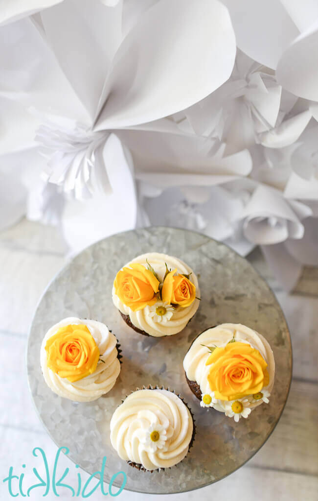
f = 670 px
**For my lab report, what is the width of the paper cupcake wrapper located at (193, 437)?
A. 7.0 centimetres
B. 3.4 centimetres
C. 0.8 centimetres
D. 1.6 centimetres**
A

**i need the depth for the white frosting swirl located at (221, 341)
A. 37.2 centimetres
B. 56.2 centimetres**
B

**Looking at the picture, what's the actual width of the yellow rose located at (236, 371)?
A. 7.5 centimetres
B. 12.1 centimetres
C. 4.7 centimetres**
C

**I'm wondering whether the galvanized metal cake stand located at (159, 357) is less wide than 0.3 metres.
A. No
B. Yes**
B

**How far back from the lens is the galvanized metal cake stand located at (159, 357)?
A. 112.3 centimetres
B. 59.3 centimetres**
B

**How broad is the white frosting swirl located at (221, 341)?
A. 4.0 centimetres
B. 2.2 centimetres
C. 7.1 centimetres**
C

